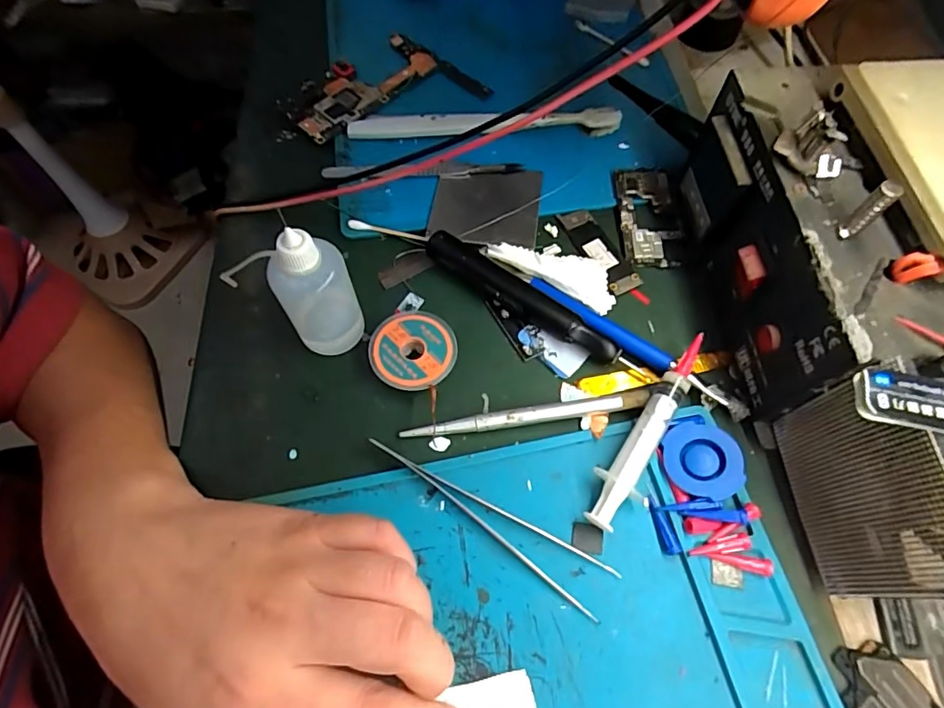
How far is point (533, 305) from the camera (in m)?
0.28
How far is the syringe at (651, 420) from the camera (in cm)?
25.1
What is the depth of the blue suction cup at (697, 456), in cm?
24.5
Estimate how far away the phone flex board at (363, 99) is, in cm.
37.5
